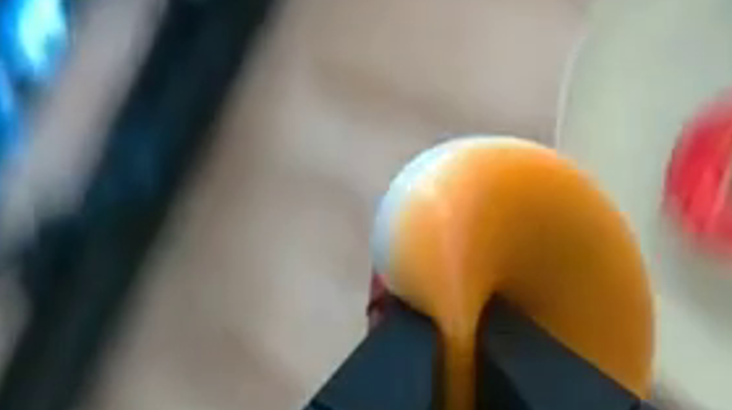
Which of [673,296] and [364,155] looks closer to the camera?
[673,296]

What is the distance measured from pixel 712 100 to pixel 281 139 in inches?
7.75

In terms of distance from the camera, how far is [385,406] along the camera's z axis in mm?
75

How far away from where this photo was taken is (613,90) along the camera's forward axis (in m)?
0.28

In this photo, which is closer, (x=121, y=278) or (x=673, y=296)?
(x=673, y=296)

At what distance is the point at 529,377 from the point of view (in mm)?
80

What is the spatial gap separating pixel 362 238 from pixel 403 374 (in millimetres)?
264

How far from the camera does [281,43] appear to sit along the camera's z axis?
1.347 feet

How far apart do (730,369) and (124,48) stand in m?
0.35

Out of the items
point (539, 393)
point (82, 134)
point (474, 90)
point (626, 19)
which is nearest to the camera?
point (539, 393)

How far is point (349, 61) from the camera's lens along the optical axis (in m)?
0.38

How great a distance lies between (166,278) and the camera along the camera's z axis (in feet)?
1.37

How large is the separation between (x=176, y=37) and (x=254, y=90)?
5.5cm

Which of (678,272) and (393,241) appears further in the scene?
(678,272)

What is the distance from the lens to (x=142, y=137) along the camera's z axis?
0.42 meters

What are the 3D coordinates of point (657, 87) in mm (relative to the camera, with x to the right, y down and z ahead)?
(93, -38, 270)

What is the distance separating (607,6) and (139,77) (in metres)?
0.26

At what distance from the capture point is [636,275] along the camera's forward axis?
4.26 inches

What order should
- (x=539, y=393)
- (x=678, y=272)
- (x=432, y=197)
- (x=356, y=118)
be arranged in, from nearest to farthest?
(x=539, y=393), (x=432, y=197), (x=678, y=272), (x=356, y=118)

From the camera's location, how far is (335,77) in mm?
381

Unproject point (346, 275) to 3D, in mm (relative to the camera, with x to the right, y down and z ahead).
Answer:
(-8, 28, 346)

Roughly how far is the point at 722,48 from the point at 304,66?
0.19 metres

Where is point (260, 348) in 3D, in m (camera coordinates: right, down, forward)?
(-0.045, 0.061, 0.364)
